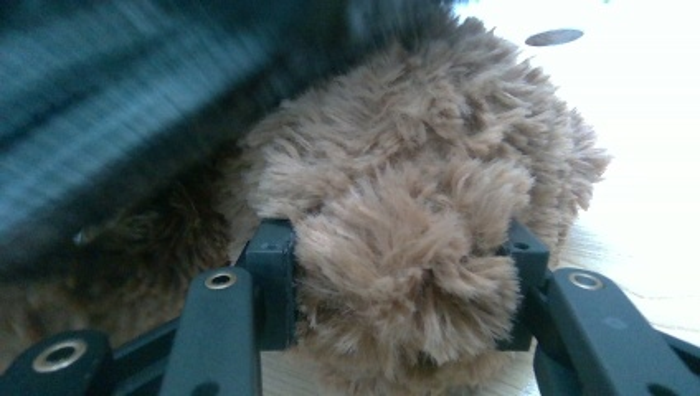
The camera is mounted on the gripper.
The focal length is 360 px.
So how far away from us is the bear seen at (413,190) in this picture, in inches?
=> It's 3.1 in away.
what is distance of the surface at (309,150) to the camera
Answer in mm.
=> 86 mm from the camera.
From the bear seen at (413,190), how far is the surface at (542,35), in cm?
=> Around 37.4 cm, point to point.
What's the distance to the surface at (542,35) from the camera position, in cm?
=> I'd say 36.2 cm.
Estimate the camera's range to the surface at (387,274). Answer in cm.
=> 7.3 cm from the camera.
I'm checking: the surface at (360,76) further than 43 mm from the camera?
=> Yep
